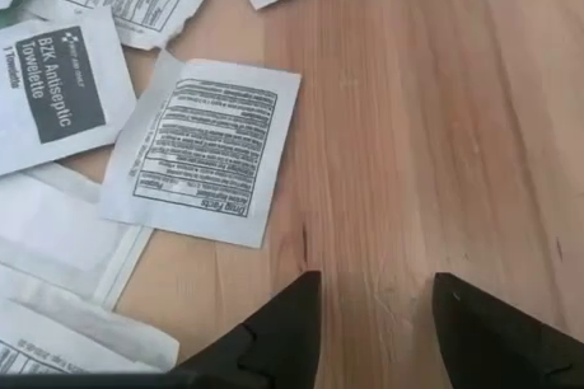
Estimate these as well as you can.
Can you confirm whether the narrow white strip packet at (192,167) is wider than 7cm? No
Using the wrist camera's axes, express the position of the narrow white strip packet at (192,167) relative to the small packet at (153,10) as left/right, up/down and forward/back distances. Right by 1.9cm, then down by 5.3cm, then back by 1.6cm
